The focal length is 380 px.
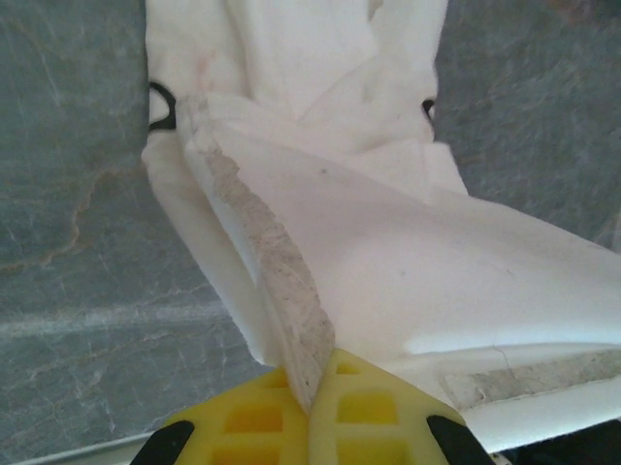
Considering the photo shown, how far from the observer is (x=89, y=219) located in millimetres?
209

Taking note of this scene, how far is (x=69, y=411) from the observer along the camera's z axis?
8.77 inches

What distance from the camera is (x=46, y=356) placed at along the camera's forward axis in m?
0.212

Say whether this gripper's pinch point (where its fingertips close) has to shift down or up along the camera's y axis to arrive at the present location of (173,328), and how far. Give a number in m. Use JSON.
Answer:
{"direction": "down", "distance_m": 0.026}

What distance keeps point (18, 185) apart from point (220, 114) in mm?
109

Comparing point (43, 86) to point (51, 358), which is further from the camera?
point (51, 358)

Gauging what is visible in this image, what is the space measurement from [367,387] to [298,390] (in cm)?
1.3

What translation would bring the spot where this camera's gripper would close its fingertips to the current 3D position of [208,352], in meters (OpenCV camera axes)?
(-0.067, 0.046, 0.164)

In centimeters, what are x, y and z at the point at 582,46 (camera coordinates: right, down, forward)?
(28.8, -19.5, 39.3)

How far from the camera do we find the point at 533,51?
357 mm

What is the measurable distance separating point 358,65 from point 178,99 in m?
0.120

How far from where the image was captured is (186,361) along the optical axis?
0.252 meters

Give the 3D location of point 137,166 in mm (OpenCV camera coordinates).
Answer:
(-95, -38, 215)

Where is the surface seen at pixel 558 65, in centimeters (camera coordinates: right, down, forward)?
(25.4, -16.9, 37.9)

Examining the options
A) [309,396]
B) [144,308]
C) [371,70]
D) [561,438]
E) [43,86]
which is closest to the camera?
[309,396]

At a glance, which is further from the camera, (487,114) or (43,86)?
(487,114)

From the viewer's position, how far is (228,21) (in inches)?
8.43

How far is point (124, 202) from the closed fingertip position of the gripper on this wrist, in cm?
16.9

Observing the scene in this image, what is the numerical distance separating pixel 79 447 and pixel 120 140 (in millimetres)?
185

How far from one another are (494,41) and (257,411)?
14.61 inches

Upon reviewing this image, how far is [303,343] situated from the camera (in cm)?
8.2

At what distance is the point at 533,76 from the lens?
36.4 cm

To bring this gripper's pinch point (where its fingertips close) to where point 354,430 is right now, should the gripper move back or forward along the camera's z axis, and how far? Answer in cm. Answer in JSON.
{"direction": "back", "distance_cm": 3.4}

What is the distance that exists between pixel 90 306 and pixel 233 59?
0.538 ft

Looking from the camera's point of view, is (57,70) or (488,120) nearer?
(57,70)

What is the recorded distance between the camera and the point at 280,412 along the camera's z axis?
0.069 metres

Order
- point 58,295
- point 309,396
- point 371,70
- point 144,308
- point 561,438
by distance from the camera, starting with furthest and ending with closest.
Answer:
point 561,438
point 371,70
point 144,308
point 58,295
point 309,396
